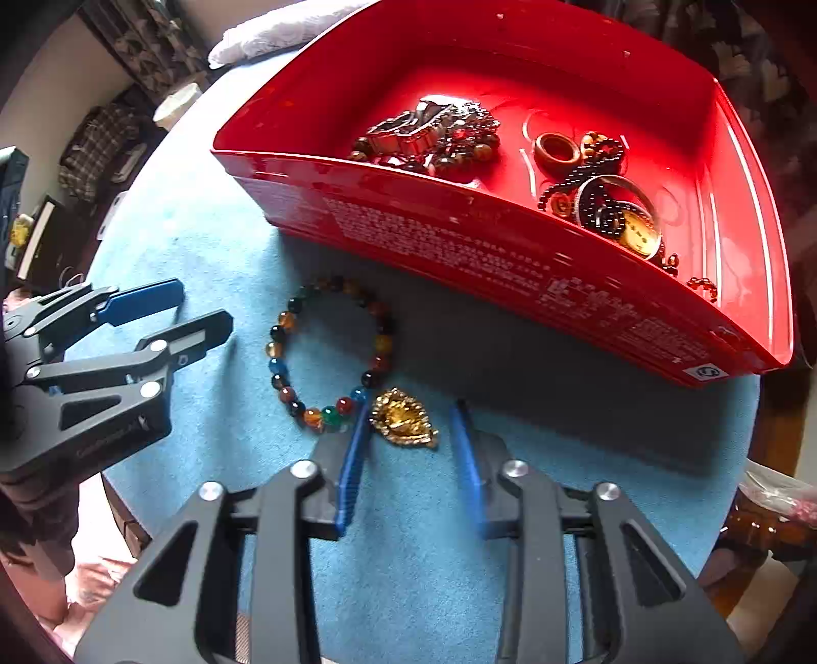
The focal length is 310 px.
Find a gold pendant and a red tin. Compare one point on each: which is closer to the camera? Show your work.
Gold pendant: pixel (404, 419), depth ≈ 12.3 cm
Red tin: pixel (511, 245), depth ≈ 8.4 cm
Comparison: 8.4 < 12.3
Closer to the camera: red tin
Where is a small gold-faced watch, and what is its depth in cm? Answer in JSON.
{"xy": [639, 233], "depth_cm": 12.2}
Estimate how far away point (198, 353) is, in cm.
11.6
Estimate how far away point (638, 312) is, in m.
0.080
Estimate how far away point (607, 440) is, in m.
0.112
